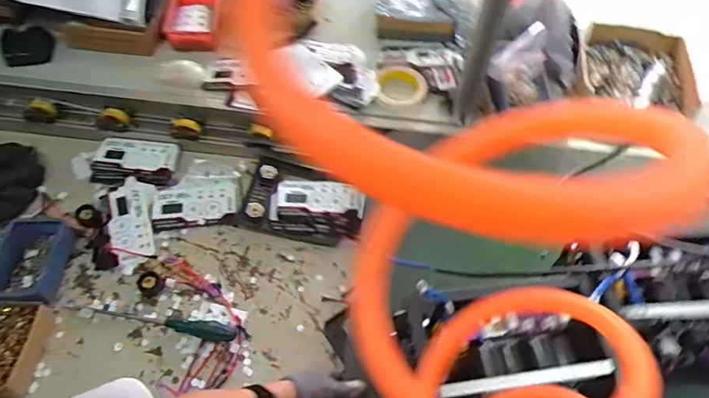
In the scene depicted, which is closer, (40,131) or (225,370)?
(225,370)

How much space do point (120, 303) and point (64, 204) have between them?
216 millimetres

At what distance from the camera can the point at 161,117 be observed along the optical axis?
93.1 centimetres

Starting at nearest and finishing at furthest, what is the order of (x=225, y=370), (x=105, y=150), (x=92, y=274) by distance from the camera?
(x=225, y=370) → (x=92, y=274) → (x=105, y=150)

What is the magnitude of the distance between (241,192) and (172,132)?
0.179m

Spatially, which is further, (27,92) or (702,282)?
(27,92)

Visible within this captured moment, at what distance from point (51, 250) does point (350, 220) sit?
1.631 feet

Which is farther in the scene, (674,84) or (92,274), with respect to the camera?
(674,84)

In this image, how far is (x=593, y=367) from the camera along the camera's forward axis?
0.537 m

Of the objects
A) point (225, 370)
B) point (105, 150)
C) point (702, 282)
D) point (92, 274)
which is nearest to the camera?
point (702, 282)

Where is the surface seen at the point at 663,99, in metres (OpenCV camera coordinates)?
(0.607, -0.195, 0.939)

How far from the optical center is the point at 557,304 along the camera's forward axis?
18.2 centimetres

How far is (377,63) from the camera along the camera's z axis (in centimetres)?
97.6

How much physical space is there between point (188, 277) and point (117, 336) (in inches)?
5.37

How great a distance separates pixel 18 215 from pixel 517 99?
892mm

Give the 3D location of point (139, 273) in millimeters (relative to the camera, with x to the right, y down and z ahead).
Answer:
(-359, 124, 818)

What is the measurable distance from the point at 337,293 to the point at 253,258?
0.533 ft

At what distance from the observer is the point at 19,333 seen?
2.400 ft

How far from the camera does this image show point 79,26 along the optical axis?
0.942m

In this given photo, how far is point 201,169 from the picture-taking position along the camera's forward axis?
91.4 centimetres

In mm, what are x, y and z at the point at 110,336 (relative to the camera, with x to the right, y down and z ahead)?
(-384, 217, 768)

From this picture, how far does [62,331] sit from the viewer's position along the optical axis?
2.509 feet

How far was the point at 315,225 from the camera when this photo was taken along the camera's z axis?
0.872m
